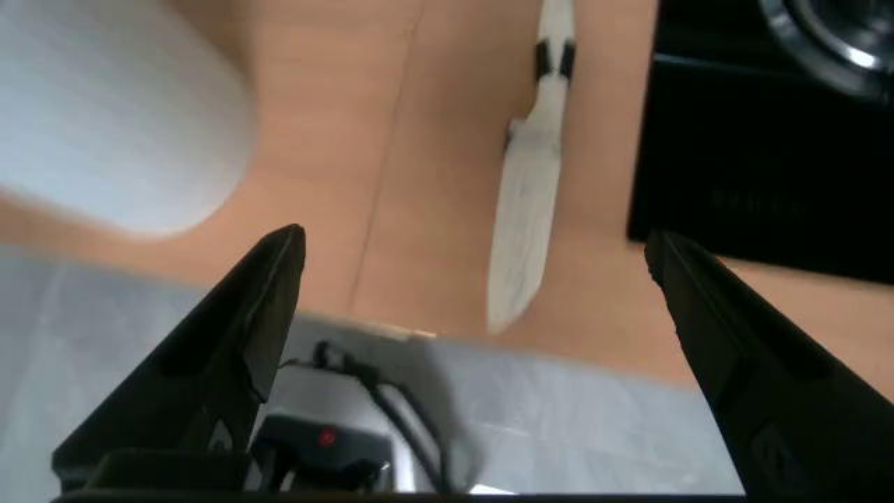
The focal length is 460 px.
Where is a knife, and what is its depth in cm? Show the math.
Pixel: (530, 208)
Edges: (504, 162), (560, 171)
Apparent size = √((560 - 504)² + (171 - 162)²) = 57 px
Real size ≈ 4.4 cm
Depth = focal length · real size / apparent size = 460 · 4.4 / 57 = 35.5 cm
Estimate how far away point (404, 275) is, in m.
0.362
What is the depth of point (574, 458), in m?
1.062
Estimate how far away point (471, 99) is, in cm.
38.9
